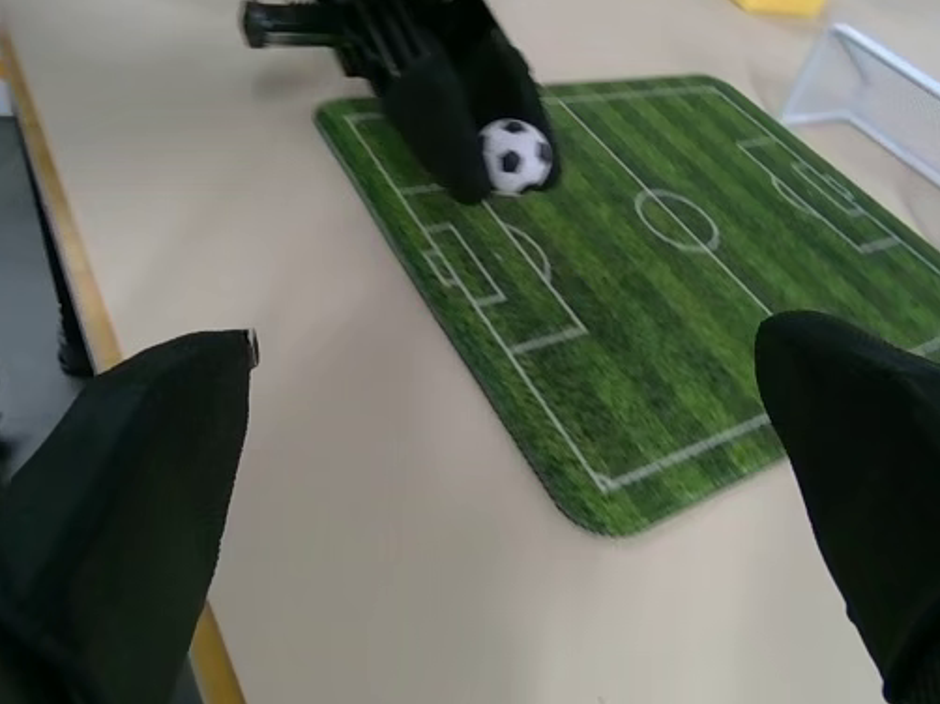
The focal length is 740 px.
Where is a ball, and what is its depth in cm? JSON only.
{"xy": [517, 152], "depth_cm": 22.3}
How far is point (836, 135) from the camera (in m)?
0.391
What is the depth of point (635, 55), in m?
0.403
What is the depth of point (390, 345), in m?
0.214
